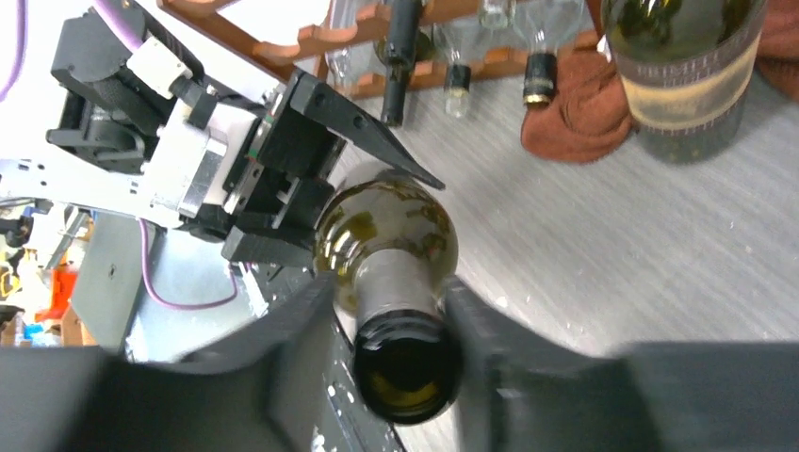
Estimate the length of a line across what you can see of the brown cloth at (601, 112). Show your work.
Actual span ≈ 7.8 cm
Edge pixels: (557, 89), (630, 128)
Apparent span = sqrt((630 - 557)^2 + (128 - 89)^2) = 83 px
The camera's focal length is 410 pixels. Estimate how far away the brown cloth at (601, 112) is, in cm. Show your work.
Distance = focal length * actual span / apparent span = 410 * 7.8 / 83 = 38.5 cm
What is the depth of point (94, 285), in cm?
102.8
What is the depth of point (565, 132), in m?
0.388
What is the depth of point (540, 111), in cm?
41.6
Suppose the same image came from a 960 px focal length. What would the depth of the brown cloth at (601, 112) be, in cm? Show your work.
Distance = focal length * actual span / apparent span = 960 * 7.8 / 83 = 90.2 cm
